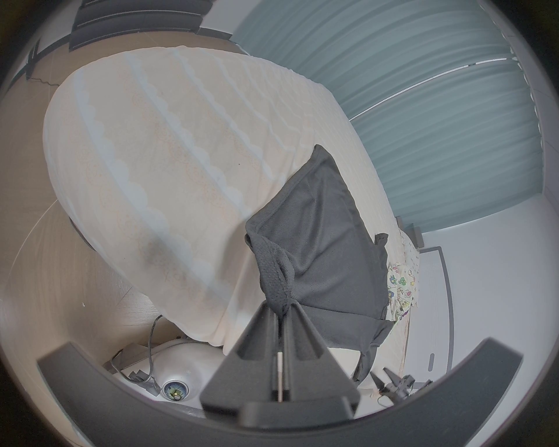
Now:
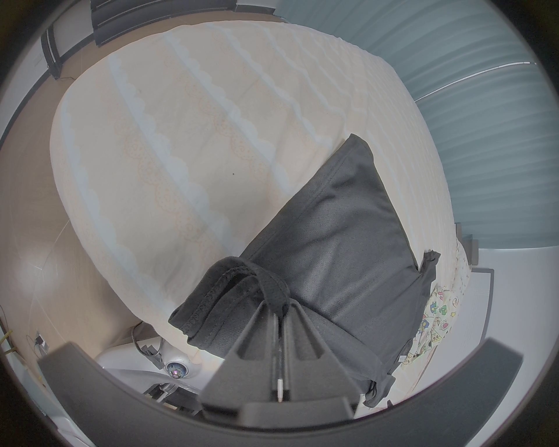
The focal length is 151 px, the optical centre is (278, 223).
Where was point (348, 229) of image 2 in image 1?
[314, 206]
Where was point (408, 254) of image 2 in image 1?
[359, 230]
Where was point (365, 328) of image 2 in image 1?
[344, 286]
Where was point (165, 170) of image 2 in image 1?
[192, 154]
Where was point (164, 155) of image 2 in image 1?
[190, 144]
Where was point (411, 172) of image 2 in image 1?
[349, 174]
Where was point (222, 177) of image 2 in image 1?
[233, 165]
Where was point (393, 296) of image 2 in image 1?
[357, 263]
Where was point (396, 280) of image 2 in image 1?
[355, 249]
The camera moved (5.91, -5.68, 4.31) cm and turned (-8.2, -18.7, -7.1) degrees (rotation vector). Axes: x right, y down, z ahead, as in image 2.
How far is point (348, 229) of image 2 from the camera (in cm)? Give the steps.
Match in image 1: (314, 206)
Lens distortion: small
Corrected for the turn = (314, 206) rotated by (8.2, 18.7, 7.1) degrees = (378, 188)
Parallax in y = 188 - 229 = -41 px
Pixels from centre = 188 - 223 = -35 px
Depth = (focal length * move down - pixels from centre * move ahead) / parallax = (151 * (-5.68) - (-35) * 4.31) / (-41) = (-857.68 - (-150.85)) / (-41) = -706.83 / (-41) = 17.2 cm
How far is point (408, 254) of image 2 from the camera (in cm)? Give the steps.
Match in image 1: (359, 230)
Lens distortion: too large to triangulate
Depth by eye ≈ 23.9 cm
